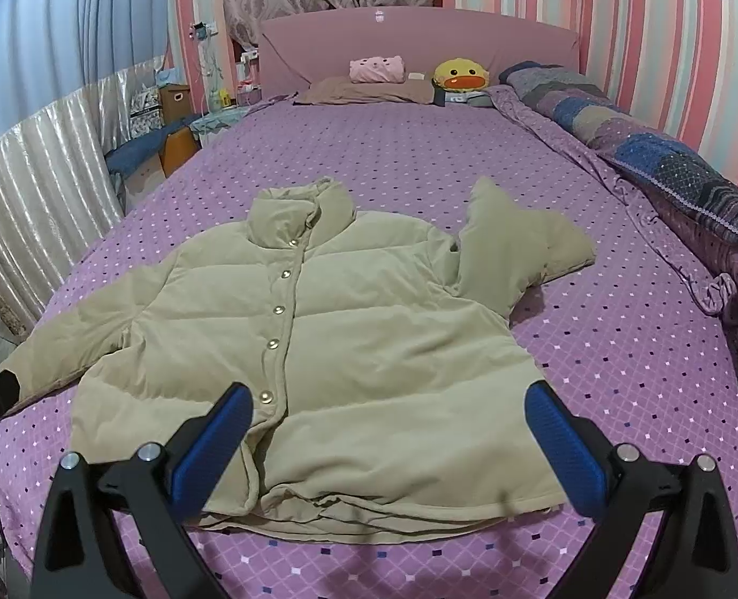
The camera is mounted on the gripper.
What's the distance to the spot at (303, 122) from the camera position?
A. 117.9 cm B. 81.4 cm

A.

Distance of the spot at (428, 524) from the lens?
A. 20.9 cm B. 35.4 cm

A.

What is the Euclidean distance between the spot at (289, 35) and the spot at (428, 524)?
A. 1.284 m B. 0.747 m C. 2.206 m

C.

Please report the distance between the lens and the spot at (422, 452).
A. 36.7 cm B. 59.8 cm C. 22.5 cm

C.

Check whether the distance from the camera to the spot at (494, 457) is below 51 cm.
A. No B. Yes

B.

